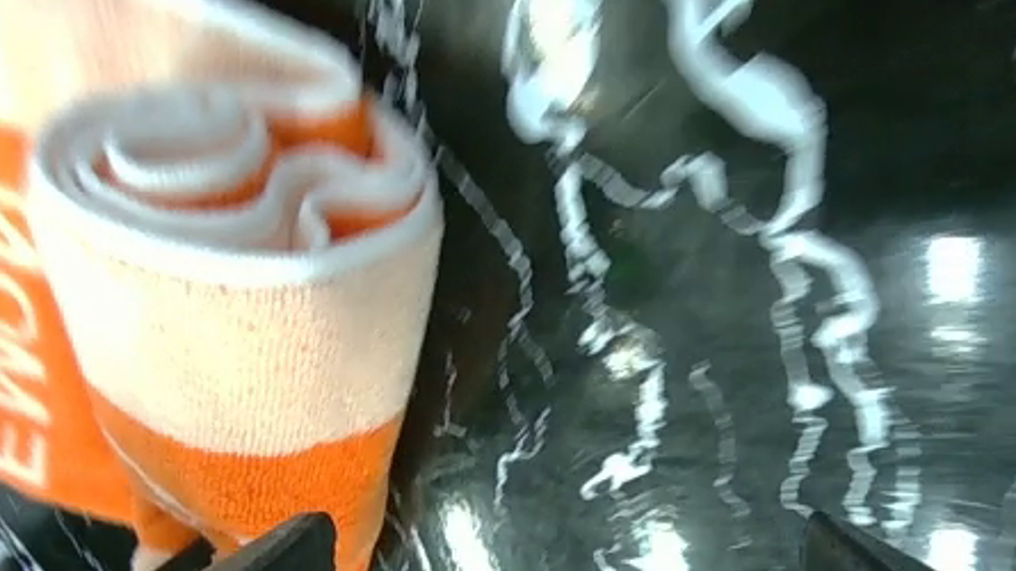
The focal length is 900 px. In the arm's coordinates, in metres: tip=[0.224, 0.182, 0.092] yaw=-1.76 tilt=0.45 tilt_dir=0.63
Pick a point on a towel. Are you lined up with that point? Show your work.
Towel: pixel (138, 252)
Where the gripper would land: (684, 325)
Offset right in the picture ≈ -0.088 m
Offset up in the picture ≈ 0.035 m
Picture right, in the arm's axes = (cos(yaw), sin(yaw)) = (cos(-1.76), sin(-1.76)) = (-0.188, -0.982)
Picture up, in the arm's axes = (-sin(yaw), cos(yaw)) = (0.982, -0.188)
Move = offset right * picture right + offset up * picture up = -0.088 * (-0.188, -0.982) + 0.035 * (0.982, -0.188) = (0.051, 0.080) m
Goal = tip + move = (0.224, 0.182) + (0.051, 0.080) = (0.275, 0.262) m
Length of the move = sqrt(0.051^2 + 0.080^2) = 0.095 m
Lined up (within 0.02 m)? 0.095 >= 0.02, so no
